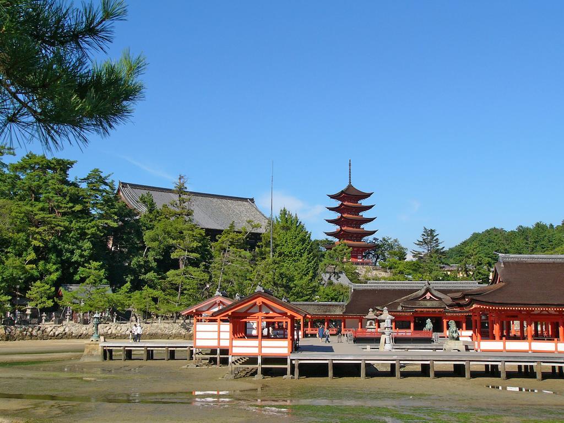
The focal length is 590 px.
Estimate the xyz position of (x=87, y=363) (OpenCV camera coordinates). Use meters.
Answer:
(-9.21, 7.20, 28.05)

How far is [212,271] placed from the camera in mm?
47312

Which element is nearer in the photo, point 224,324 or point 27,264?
point 224,324

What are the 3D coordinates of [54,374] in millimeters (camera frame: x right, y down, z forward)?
(-9113, 6550, 23781)

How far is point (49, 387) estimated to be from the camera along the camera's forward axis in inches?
802

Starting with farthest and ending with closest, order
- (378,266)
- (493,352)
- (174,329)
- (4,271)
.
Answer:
(378,266)
(174,329)
(4,271)
(493,352)

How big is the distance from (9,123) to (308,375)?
692 inches

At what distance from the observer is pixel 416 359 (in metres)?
22.2

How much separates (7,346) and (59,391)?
2149 cm

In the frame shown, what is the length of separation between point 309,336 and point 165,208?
19380 mm

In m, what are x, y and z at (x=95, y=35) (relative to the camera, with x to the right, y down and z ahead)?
(-2.84, -2.68, 9.03)

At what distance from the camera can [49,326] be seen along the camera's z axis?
43812 millimetres

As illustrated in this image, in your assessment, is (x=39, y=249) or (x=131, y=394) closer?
(x=131, y=394)

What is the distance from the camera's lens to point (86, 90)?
9.05m

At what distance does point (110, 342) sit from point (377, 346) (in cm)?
1336

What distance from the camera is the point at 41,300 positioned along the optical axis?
42969 mm

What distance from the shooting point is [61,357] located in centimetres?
3175

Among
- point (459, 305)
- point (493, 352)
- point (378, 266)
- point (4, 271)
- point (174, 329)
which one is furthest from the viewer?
point (378, 266)

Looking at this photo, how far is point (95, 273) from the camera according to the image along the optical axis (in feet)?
146

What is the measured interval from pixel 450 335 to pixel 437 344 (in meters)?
2.99

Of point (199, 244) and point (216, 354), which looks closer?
point (216, 354)

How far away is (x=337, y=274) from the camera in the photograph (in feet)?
198

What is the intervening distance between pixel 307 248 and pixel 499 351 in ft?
118
